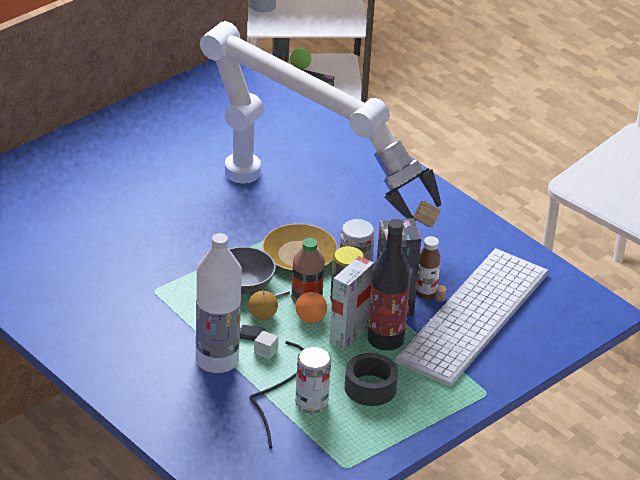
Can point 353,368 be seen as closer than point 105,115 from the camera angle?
Yes

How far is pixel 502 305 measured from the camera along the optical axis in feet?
14.609

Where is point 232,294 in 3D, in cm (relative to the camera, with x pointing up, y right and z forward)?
(-10.6, -17.1, 415.8)

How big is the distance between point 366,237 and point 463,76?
2.234 m

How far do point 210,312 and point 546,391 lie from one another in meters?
1.551

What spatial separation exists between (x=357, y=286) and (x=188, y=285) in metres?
0.409

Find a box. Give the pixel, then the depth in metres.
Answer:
(351, 302), 4.280 metres

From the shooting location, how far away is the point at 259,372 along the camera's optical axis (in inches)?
168.53

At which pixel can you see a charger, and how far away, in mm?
(250, 332), 4354 mm

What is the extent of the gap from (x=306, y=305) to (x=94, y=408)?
1.627 ft

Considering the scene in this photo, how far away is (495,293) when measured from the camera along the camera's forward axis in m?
4.483

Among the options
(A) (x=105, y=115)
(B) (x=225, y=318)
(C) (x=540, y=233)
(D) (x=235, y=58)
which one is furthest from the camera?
(C) (x=540, y=233)

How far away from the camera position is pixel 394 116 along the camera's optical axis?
6410 mm

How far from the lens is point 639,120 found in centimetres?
561.2

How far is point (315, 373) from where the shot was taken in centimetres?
412.3

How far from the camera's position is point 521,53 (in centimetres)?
671.1

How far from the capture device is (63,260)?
178.36 inches

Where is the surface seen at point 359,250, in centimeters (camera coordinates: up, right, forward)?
(-2.2, 8.2, 440.6)

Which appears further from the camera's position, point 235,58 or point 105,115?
point 105,115
